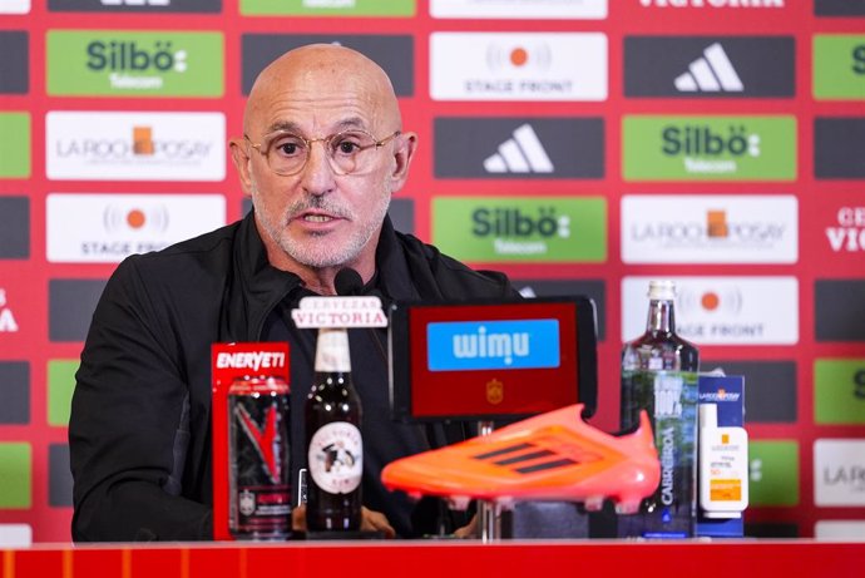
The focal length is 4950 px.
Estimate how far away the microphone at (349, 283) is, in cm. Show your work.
Opposite edges: (333, 281), (363, 281)
True span parallel to the image plane ≈ 3.2 cm
Span in the image = 363 - 333 = 30 px
Distance from the camera = focal length * true span / span in the image = 4950 * 3.2 / 30 = 528.0 cm
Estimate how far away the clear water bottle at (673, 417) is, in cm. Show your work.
Opposite edges: (661, 280), (657, 537)
True span parallel to the image plane ≈ 27.7 cm
Span in the image = sqrt((661 - 657)^2 + (537 - 280)^2) = 257 px
Distance from the camera = focal length * true span / span in the image = 4950 * 27.7 / 257 = 533.5 cm
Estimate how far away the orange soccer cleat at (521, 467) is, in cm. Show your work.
Opposite edges: (382, 470), (660, 479)
True span parallel to the image plane ≈ 29.3 cm
Span in the image = sqrt((660 - 382)^2 + (479 - 470)^2) = 278 px
Distance from the camera = focal length * true span / span in the image = 4950 * 29.3 / 278 = 521.7 cm
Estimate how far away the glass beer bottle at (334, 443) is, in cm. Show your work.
Opposite edges: (334, 328), (334, 533)
True span parallel to the image plane ≈ 21.7 cm
Span in the image = 533 - 328 = 205 px
Distance from the camera = focal length * true span / span in the image = 4950 * 21.7 / 205 = 524.0 cm
